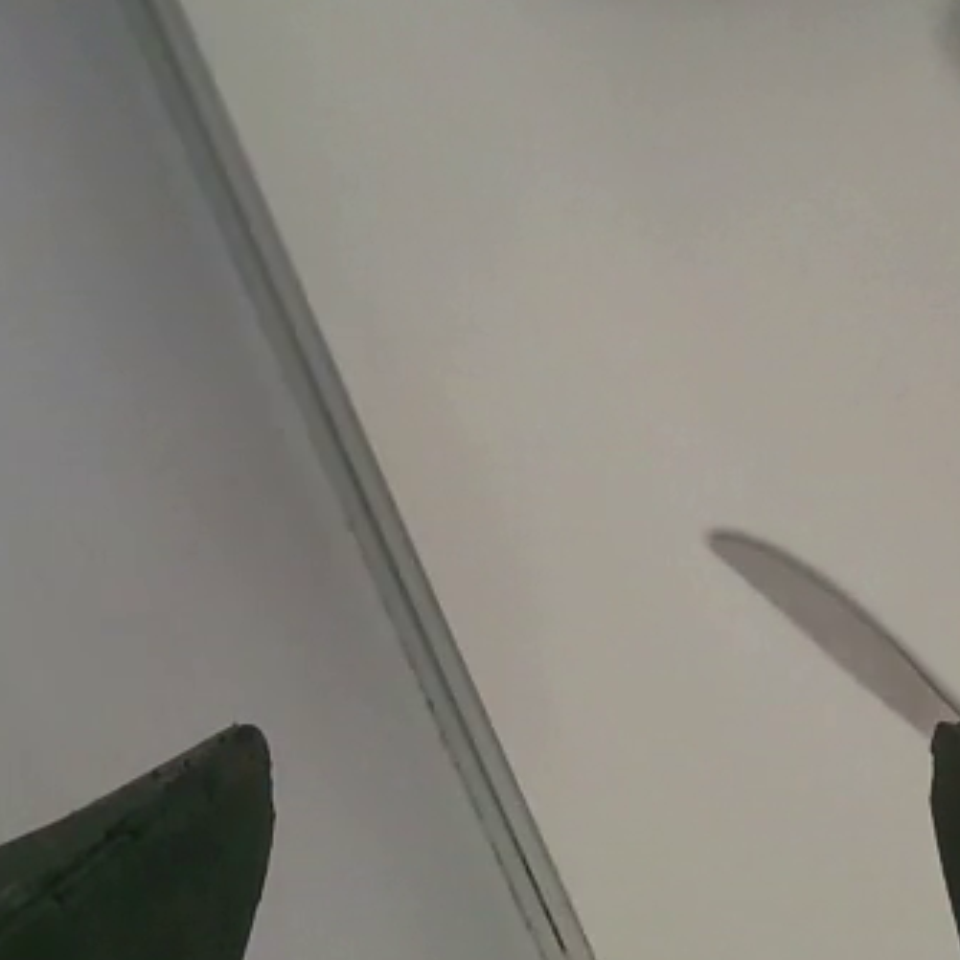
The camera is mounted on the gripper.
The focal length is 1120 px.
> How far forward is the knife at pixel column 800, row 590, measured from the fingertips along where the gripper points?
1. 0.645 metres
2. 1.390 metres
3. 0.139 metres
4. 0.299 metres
3. 0.139 metres
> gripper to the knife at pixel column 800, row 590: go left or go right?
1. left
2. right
2. right
